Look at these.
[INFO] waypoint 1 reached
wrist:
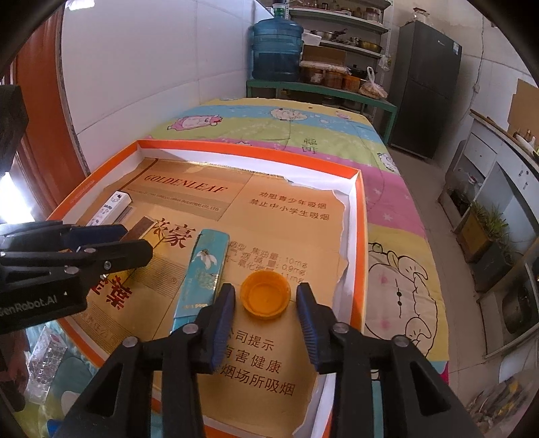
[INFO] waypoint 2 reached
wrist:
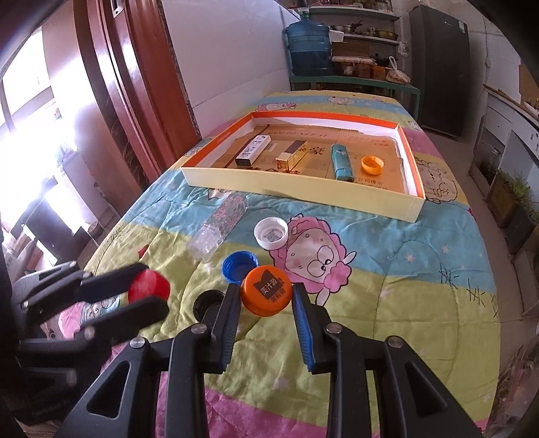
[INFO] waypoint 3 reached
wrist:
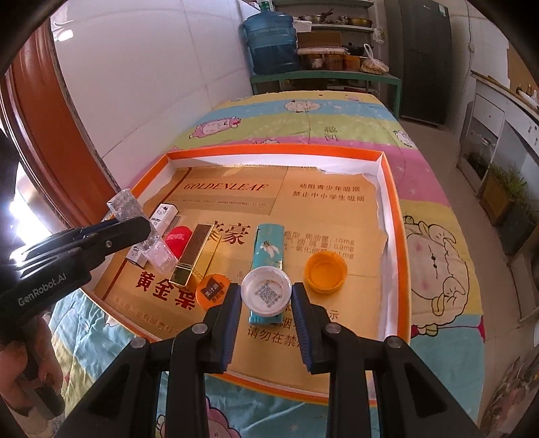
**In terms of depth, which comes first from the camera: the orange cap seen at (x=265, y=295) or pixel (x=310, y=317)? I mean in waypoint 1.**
pixel (x=310, y=317)

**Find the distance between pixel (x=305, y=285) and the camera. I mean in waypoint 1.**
12 centimetres

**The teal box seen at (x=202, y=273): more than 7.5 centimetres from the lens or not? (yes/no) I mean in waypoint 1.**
yes

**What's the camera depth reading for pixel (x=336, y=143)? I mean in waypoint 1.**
31 centimetres

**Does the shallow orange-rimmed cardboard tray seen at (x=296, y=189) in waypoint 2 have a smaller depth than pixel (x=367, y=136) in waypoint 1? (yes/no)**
yes

